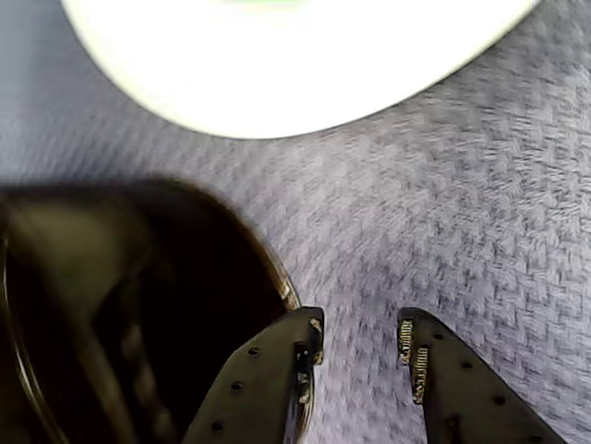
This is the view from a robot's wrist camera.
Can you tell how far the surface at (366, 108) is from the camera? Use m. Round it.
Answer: around 0.15 m
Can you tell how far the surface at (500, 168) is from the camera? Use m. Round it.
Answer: around 0.15 m
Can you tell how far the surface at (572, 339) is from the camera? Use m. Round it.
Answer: around 0.14 m
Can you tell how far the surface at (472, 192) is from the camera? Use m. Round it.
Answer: around 0.16 m
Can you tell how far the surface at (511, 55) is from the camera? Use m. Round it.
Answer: around 0.14 m
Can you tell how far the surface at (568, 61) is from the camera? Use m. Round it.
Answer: around 0.13 m
